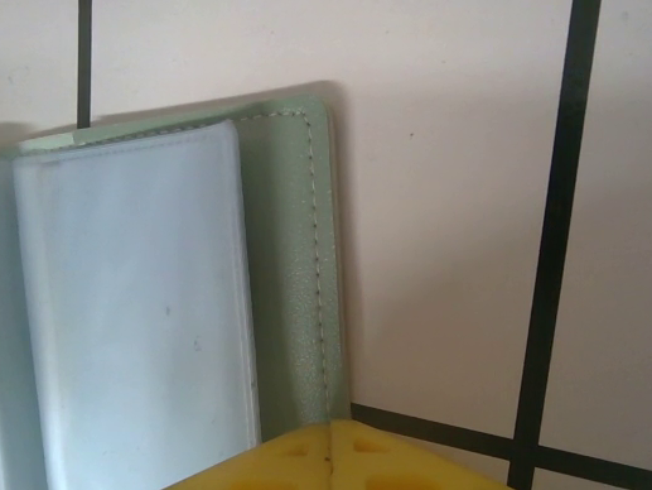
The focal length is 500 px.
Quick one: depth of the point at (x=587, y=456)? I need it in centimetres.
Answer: 7.9 centimetres
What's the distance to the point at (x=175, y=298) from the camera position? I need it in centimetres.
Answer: 9.5 centimetres
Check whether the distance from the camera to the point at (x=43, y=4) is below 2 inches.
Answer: no
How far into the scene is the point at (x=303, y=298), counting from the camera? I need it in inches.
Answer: 3.6 inches
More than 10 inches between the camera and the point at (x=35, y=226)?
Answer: no
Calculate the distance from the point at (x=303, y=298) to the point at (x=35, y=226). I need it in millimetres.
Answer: 63 millimetres
